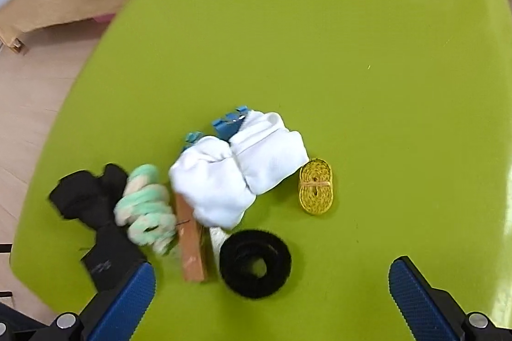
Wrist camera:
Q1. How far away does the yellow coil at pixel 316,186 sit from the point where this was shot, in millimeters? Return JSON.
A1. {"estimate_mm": 151}

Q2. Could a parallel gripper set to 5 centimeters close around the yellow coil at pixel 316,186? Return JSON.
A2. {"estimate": true}

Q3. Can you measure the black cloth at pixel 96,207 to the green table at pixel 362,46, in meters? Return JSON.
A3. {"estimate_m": 0.215}

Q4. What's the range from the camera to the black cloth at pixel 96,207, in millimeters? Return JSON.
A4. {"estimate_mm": 148}

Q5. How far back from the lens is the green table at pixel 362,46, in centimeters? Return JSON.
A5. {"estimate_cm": 18.8}

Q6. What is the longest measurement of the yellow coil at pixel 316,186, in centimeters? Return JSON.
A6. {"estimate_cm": 3.1}

